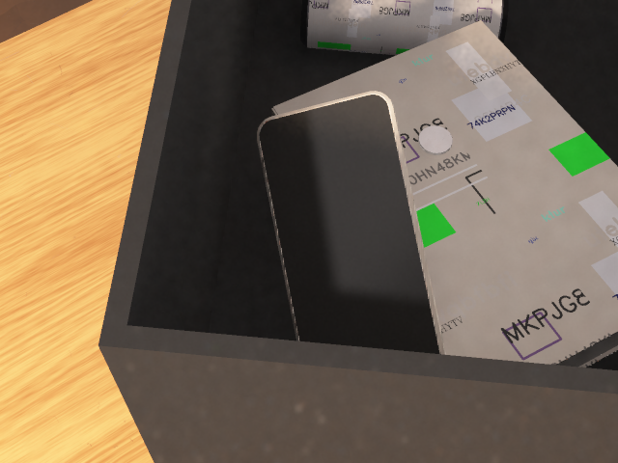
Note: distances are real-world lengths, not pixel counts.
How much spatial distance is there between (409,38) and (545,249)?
0.195 metres

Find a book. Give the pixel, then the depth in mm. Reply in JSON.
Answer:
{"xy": [502, 202], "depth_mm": 497}

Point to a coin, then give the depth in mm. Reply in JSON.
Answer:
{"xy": [435, 140], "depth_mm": 519}

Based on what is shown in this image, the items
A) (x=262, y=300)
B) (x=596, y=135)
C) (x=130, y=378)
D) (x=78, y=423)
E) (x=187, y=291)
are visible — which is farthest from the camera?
(x=596, y=135)

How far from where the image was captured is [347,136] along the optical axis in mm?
454

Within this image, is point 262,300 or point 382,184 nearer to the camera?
point 382,184

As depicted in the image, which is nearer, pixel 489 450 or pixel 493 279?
pixel 489 450

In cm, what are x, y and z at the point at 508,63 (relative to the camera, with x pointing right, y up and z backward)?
(11.9, 10.1, -55.4)

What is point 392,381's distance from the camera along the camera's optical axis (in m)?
0.315

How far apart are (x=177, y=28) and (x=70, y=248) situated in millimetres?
238

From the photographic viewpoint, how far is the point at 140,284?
1.085ft

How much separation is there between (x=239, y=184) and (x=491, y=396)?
1.011ft

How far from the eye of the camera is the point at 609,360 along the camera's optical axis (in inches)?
21.40

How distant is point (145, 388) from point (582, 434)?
165mm

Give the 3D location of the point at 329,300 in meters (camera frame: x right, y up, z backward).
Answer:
(0.010, -0.034, -0.455)

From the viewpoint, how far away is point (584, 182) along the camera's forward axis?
503 mm

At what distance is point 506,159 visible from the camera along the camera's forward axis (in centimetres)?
51.3

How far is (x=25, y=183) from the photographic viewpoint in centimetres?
59.5

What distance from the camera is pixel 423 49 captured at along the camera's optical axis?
22.14 inches
